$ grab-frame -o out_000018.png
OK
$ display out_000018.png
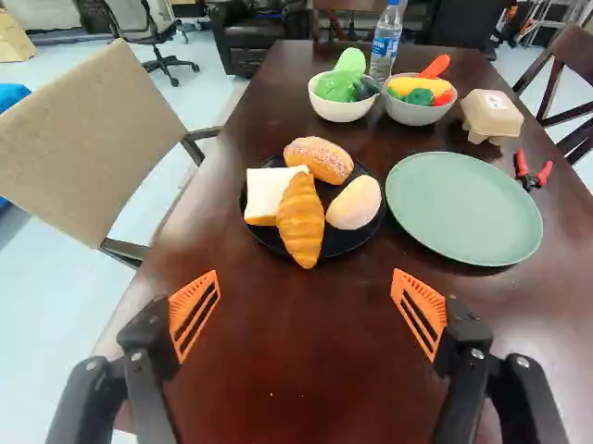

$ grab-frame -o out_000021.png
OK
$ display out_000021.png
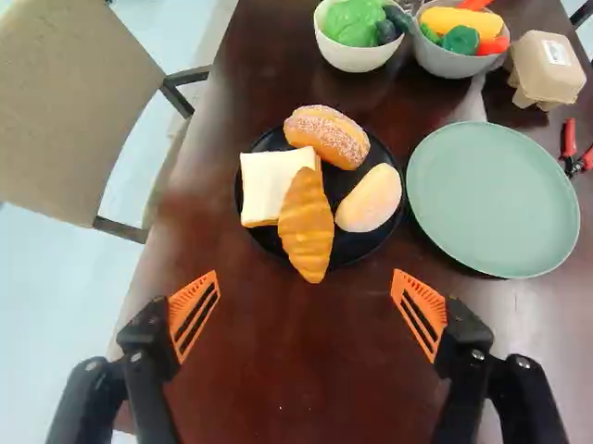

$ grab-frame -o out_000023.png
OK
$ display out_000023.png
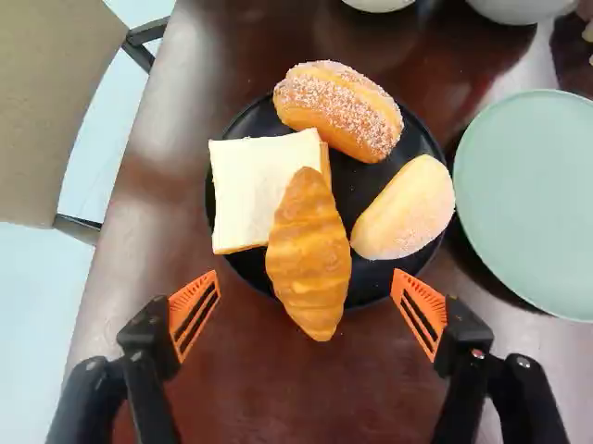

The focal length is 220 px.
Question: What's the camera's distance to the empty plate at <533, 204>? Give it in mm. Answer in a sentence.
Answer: The depth is 234 millimeters.

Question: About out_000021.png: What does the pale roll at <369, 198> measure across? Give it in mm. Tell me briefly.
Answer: 62 millimeters

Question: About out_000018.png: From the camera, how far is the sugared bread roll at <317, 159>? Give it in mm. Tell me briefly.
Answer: Looks like 396 millimeters.

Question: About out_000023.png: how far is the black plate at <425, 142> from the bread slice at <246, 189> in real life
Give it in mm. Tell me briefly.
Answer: Roughly 203 millimeters in a straight line.

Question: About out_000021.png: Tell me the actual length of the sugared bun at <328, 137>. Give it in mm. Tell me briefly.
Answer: 130 millimeters or so.

